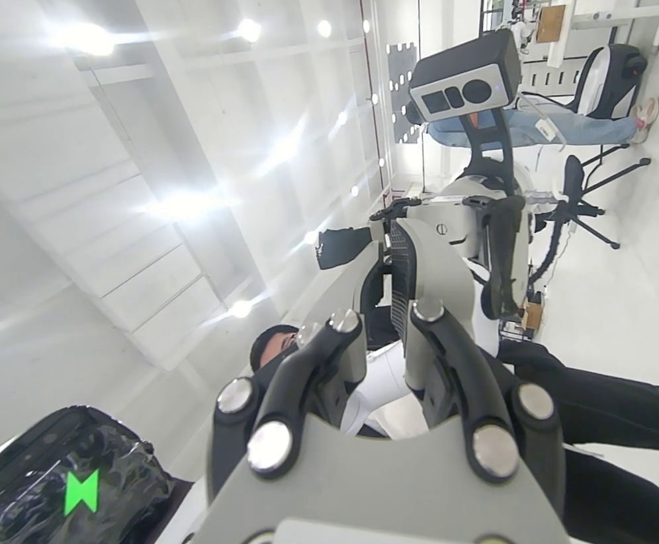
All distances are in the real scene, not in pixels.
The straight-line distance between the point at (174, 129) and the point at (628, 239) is 4.4 m.
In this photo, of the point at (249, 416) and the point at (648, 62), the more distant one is the point at (648, 62).
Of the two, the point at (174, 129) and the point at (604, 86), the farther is the point at (174, 129).
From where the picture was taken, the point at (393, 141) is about 6.4 m away.
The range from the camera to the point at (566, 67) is 2.4 m.
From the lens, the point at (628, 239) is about 1.7 m away.
